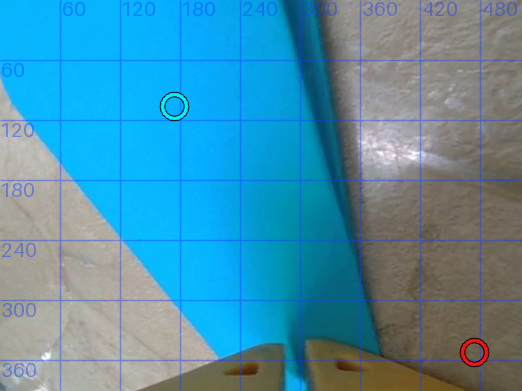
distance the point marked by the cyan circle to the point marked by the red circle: 6.1 centimeters
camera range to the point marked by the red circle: 6.9 centimeters
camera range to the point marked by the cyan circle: 8.8 centimeters
